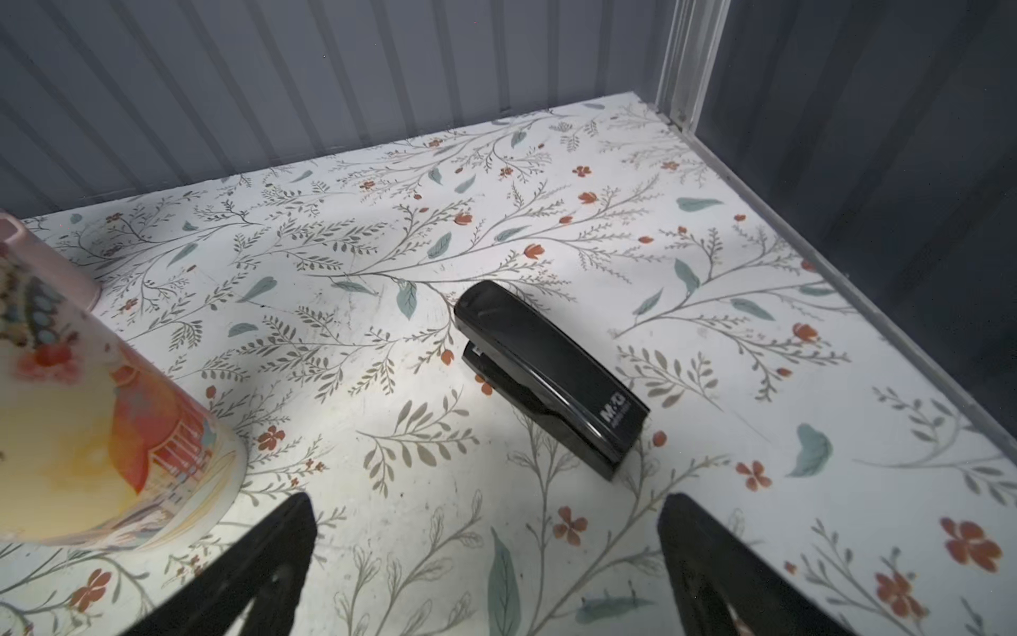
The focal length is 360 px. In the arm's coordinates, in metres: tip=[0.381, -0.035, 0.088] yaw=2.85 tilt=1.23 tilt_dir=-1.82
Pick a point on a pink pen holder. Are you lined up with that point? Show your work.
Pink pen holder: pixel (82, 290)
Going straight down, the gripper lands at: (515, 574)
Error right in the image ≈ -0.356 m
Error up in the image ≈ 0.188 m
Image right, in the arm's axes = (cos(yaw), sin(yaw)) = (cos(2.85), sin(2.85)) = (-0.958, 0.287)
Image up, in the arm's axes = (-sin(yaw), cos(yaw)) = (-0.287, -0.958)
Move = error right × image right + error up × image up = -0.356 × (-0.958, 0.287) + 0.188 × (-0.287, -0.958) = (0.287, -0.282) m
New position = tip + move = (0.381, -0.035) + (0.287, -0.282) = (0.668, -0.317) m
Distance to move = √(0.287² + (-0.282)²) = 0.402 m
Lined up (within 0.02 m)? 0.402 ≥ 0.02, so no
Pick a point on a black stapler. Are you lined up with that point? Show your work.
Black stapler: pixel (520, 352)
Going straight down, the gripper lands at: (515, 574)
Error right in the image ≈ 0.009 m
Error up in the image ≈ 0.072 m
Image right, in the arm's axes = (cos(yaw), sin(yaw)) = (cos(2.85), sin(2.85)) = (-0.958, 0.287)
Image up, in the arm's axes = (-sin(yaw), cos(yaw)) = (-0.287, -0.958)
Move = error right × image right + error up × image up = 0.009 × (-0.958, 0.287) + 0.072 × (-0.287, -0.958) = (-0.029, -0.066) m
New position = tip + move = (0.381, -0.035) + (-0.029, -0.066) = (0.352, -0.101) m
Distance to move = √((-0.029)² + (-0.066)²) = 0.072 m
Lined up (within 0.02 m)? 0.072 ≥ 0.02, so no
